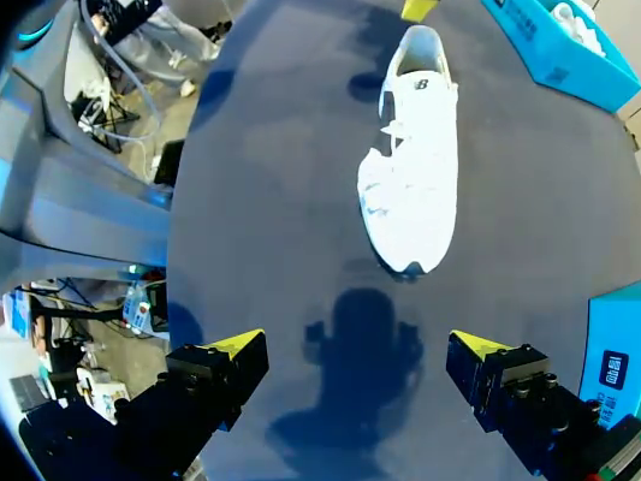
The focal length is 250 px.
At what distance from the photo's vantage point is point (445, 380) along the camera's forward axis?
244 mm

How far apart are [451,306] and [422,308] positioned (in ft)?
0.12

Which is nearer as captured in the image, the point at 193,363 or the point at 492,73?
the point at 193,363

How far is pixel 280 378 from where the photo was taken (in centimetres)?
28.2

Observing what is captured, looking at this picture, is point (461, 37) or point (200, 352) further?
point (461, 37)

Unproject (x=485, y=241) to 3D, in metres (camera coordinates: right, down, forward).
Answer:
(0.200, 0.000, 0.262)

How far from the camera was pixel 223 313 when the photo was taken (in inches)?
12.14

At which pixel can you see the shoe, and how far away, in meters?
(411,170), 0.218 meters

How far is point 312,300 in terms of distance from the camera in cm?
29.0

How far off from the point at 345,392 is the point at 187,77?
2.04 metres

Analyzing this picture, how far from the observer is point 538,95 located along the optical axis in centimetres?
27.3

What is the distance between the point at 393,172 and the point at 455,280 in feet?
0.48

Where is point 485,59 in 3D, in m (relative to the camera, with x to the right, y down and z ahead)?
(0.286, -0.342, 0.302)

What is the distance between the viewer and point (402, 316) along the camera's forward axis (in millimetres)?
268

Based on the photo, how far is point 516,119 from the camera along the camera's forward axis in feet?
0.91

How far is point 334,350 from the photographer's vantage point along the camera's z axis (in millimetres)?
276

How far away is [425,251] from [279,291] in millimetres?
173

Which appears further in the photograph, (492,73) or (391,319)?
(492,73)
